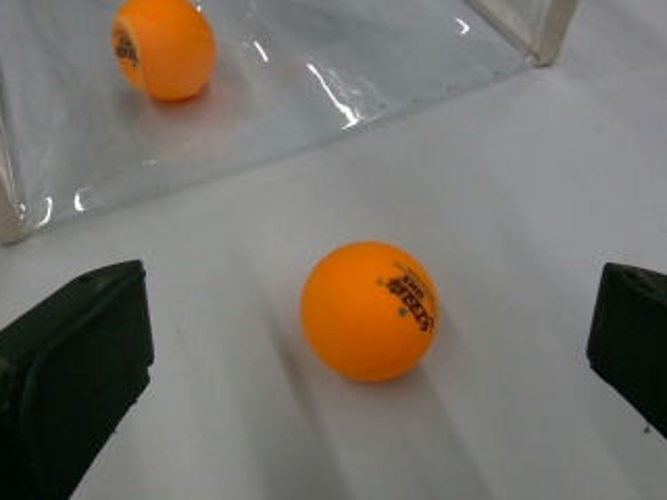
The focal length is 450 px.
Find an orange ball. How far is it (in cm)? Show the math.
Position in the image: (369, 307)
Edge pixels: (368, 242), (368, 380)
Size in pixels = 380 - 242 = 138 px
Real size ~ 3.7 cm
Distance = focal length * real size / size in pixels = 450 * 3.7 / 138 = 12.1 cm
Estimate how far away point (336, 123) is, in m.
0.192
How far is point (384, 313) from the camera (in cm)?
11.3
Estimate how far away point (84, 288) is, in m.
0.068
